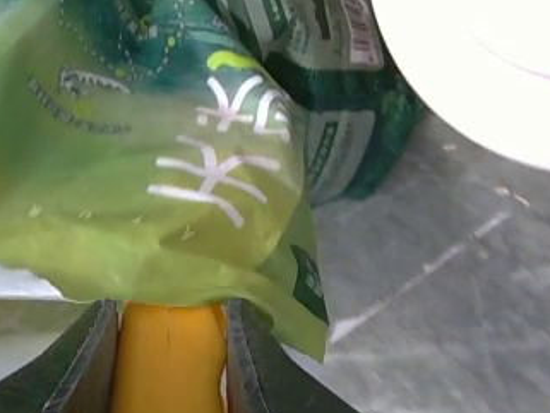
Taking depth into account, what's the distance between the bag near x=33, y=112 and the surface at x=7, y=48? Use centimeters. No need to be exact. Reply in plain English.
That's roughly 2 centimeters.

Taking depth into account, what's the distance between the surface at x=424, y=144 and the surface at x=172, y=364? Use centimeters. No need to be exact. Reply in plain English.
That's roughly 19 centimeters.

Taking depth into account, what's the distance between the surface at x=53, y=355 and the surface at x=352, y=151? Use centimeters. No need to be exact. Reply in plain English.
That's roughly 17 centimeters.

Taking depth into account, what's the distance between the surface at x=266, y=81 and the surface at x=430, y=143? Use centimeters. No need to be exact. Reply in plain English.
That's roughly 12 centimeters.

